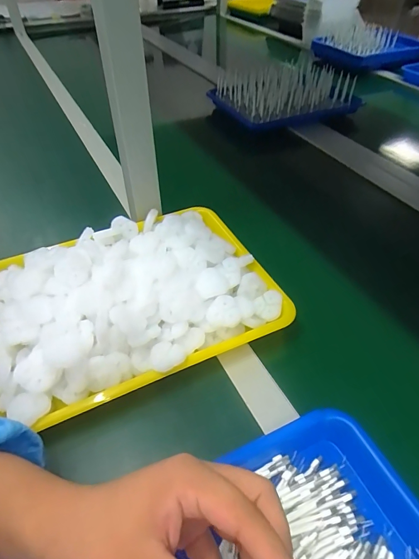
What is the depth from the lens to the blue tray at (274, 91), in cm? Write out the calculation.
Opposite edges: (208, 97), (357, 76)
Real span across the line of sight ≈ 38.1 cm
Span in pixels = √((357 − 208)² + (97 − 76)²) = 150 px
Focal length ≈ 370 px
Depth = focal length × real span / span in pixels = 370 × 38.1 / 150 = 94.0 cm
